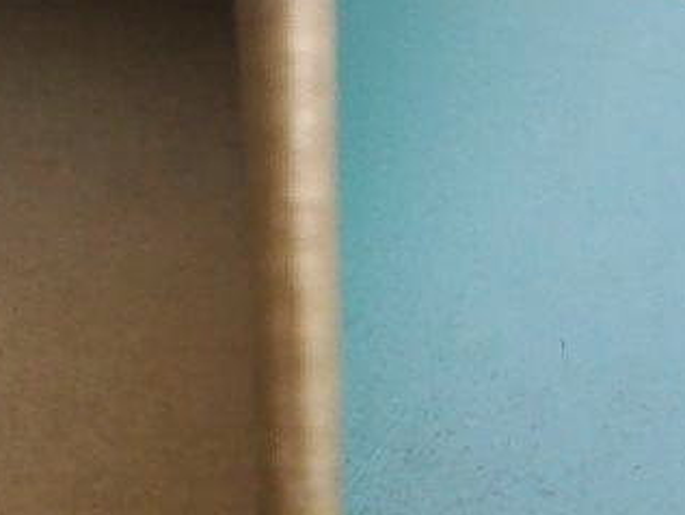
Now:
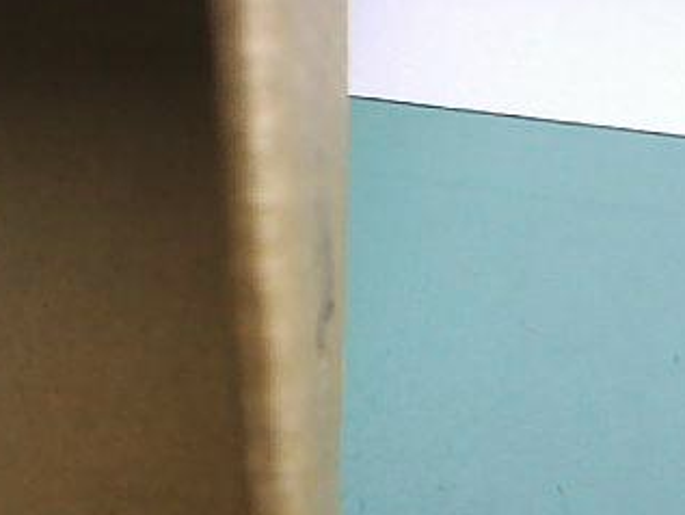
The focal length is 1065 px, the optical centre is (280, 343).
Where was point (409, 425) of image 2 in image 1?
[428, 264]
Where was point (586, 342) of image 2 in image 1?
[622, 208]
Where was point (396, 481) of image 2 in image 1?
[405, 314]
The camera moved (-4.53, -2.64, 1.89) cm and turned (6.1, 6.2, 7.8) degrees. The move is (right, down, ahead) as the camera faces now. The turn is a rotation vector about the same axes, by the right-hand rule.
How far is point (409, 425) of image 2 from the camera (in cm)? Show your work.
Match in image 1: (428, 264)
Lens distortion: small
Without the rotation = (428, 264) rotated by (-6.1, -6.2, -7.8) degrees = (308, 366)
Disparity in x = 308 - 409 = -101 px
Pixels from centre = 308 - 280 = 28 px
Depth = (focal length * move right - pixels from centre * move ahead) / disparity = (1065 * (-4.53) - 28 * 1.89) / (-101) = (-4824.45 - 52.92) / (-101) = -4877.37 / (-101) = 48.3 cm
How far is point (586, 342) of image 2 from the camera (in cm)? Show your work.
Match in image 1: (622, 208)
Lens distortion: small
Without the rotation = (622, 208) rotated by (-6.1, -6.2, -7.8) degrees = (483, 288)
Disparity in x = 483 - 586 = -103 px
Pixels from centre = 483 - 280 = 203 px
Depth = (focal length * move right - pixels from centre * move ahead) / disparity = (1065 * (-4.53) - 203 * 1.89) / (-103) = (-4824.45 - 383.67) / (-103) = -5208.12 / (-103) = 50.6 cm
